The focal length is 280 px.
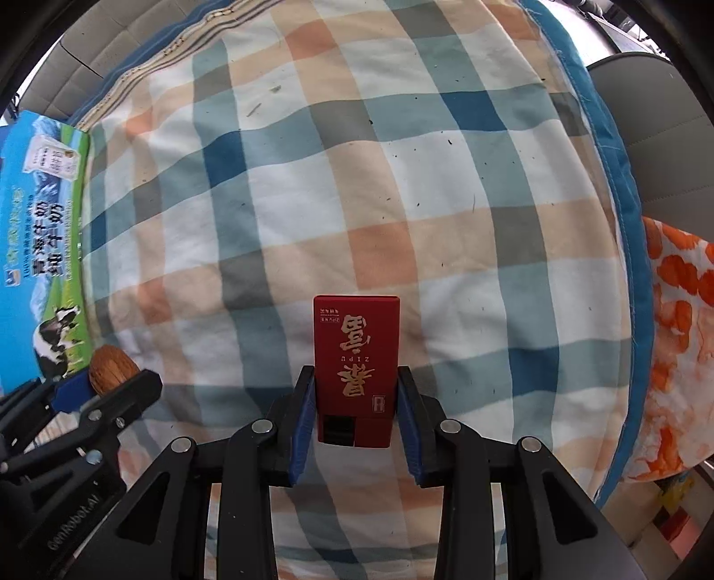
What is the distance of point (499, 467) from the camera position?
2.46 inches

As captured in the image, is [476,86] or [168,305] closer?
[476,86]

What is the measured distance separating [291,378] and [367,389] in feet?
0.165

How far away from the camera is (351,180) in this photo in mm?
123

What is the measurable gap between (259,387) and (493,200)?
0.157 meters

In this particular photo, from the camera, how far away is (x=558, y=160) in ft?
0.332

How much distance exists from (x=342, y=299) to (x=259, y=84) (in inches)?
5.59

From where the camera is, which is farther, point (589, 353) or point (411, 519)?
point (411, 519)

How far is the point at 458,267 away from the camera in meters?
0.122

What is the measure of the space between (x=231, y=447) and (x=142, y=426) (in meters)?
0.175

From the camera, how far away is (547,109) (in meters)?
0.095

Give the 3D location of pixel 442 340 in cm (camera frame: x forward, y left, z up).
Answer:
(12.7, -4.1, -1.7)

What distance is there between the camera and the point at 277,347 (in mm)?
136

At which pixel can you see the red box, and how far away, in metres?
[356,370], 0.106 metres

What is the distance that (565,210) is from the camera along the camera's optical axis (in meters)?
0.106

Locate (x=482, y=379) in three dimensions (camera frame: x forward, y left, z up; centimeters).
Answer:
(12.7, -6.5, -3.8)

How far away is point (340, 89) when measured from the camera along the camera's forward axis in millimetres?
115
